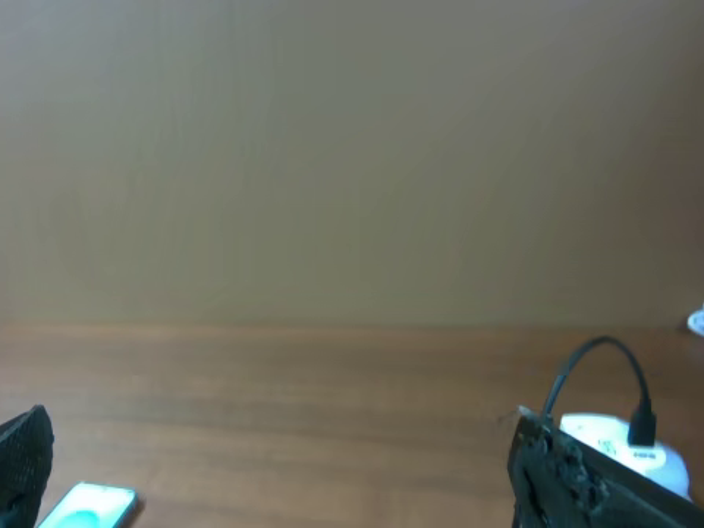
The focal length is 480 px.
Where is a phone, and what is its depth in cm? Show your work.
Pixel: (97, 506)
Opposite edges: (57, 505), (140, 505)
Size in pixels = 140 - 57 = 83 px
True size ≈ 7.1 cm
Distance = focal length · true size / size in pixels = 480 · 7.1 / 83 = 41.1 cm
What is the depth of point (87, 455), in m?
0.479
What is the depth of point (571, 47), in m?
0.501
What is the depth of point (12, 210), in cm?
74.7
